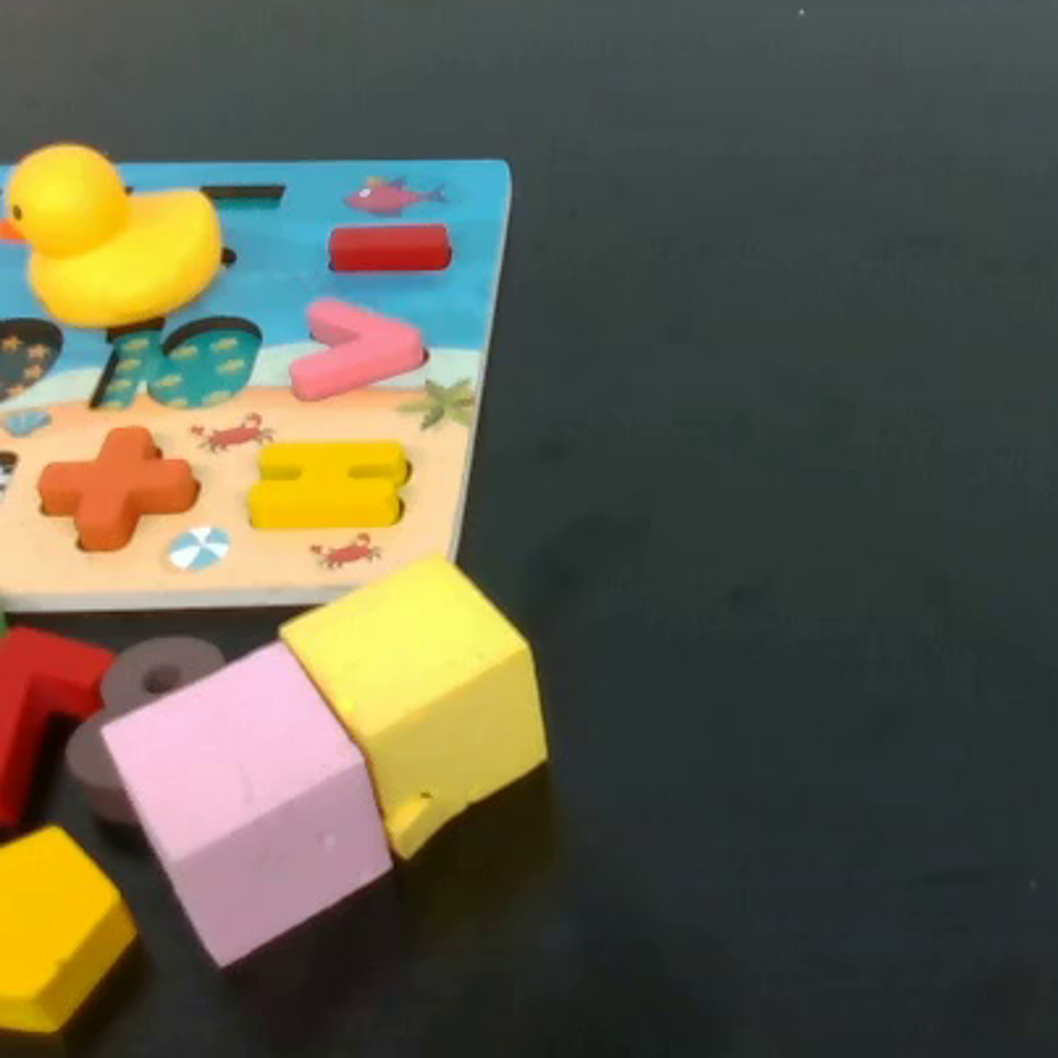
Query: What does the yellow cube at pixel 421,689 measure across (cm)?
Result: about 3.5 centimeters
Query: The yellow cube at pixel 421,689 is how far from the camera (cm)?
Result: about 28.3 centimeters
